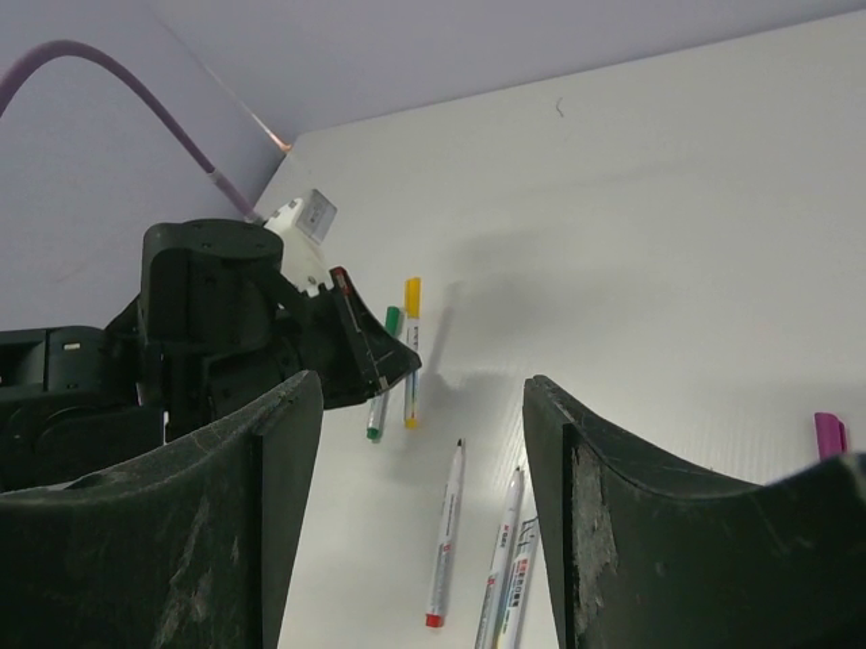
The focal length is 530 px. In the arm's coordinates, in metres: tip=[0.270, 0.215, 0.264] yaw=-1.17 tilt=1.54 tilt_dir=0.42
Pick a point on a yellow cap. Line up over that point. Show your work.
Yellow cap: pixel (413, 284)
Where the gripper would land: (636, 565)
Offset right in the image ≈ -0.165 m
Offset up in the image ≈ 0.285 m
Image right, in the arm's axes = (cos(yaw), sin(yaw)) = (cos(-1.17), sin(-1.17)) = (0.390, -0.921)
Image up, in the arm's axes = (-sin(yaw), cos(yaw)) = (0.921, 0.390)
Move = offset right · image right + offset up · image up = -0.165 · (0.390, -0.921) + 0.285 · (0.921, 0.390) = (0.198, 0.263) m
New position = tip + move = (0.270, 0.215) + (0.198, 0.263) = (0.468, 0.478) m
Distance to move = √(0.198² + 0.263²) = 0.329 m
Lined up to begin with (within 0.02 m)? 0.329 ≥ 0.02, so no
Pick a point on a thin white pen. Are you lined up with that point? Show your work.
Thin white pen: pixel (528, 533)
Where the gripper would land: (636, 565)
Offset right in the image ≈ -0.065 m
Offset up in the image ≈ 0.025 m
Image right, in the arm's axes = (cos(yaw), sin(yaw)) = (cos(-1.17), sin(-1.17)) = (0.390, -0.921)
Image up, in the arm's axes = (-sin(yaw), cos(yaw)) = (0.921, 0.390)
Move = offset right · image right + offset up · image up = -0.065 · (0.390, -0.921) + 0.025 · (0.921, 0.390) = (-0.002, 0.070) m
New position = tip + move = (0.270, 0.215) + (-0.002, 0.070) = (0.268, 0.285) m
Distance to move = √((-0.002)² + 0.070²) = 0.070 m
Lined up (within 0.02 m)? 0.070 ≥ 0.02, so no
